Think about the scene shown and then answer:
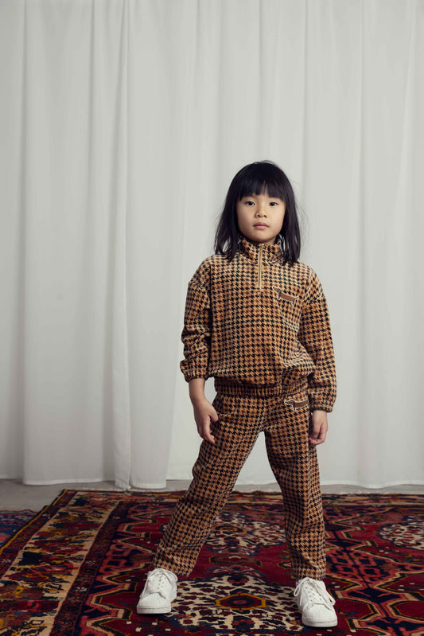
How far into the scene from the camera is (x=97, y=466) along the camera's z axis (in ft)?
8.64

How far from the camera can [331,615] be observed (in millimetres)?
1267

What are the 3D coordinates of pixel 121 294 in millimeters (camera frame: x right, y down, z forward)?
(-377, -99, 2553)

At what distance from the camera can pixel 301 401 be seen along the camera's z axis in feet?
4.53

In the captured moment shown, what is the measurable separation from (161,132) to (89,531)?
5.23 ft

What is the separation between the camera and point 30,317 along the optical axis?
258cm

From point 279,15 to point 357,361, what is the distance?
150 centimetres

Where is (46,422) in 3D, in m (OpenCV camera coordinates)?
(-0.70, 0.44, 2.61)

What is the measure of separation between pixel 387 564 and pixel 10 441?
170cm

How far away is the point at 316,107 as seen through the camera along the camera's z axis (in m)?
2.61

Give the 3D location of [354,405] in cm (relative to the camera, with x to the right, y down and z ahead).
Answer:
(61, 38, 264)

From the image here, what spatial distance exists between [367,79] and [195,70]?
0.74 m

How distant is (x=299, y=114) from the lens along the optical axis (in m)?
2.63

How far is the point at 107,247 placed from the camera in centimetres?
261

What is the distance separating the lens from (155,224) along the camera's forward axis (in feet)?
8.39

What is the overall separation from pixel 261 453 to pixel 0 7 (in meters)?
2.17

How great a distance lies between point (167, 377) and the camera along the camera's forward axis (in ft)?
8.36

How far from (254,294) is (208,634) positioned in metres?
0.70
